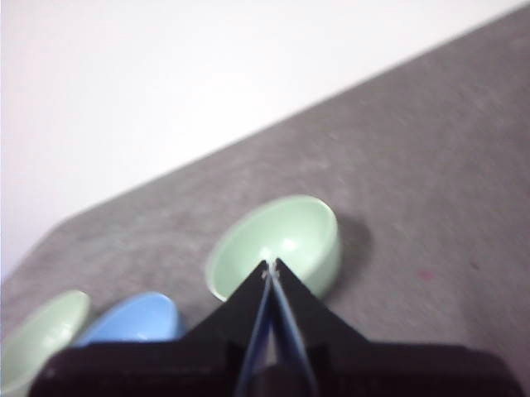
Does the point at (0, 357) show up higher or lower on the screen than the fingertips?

Lower.

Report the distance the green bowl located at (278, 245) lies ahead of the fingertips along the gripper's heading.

255 mm.

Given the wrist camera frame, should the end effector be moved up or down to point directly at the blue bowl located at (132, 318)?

Down.

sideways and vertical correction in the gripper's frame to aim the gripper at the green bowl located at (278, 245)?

9 mm to the right, 129 mm down.

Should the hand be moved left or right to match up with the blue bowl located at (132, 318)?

Left.

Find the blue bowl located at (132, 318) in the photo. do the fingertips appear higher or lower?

Higher.

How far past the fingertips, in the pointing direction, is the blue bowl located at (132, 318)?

213 mm.

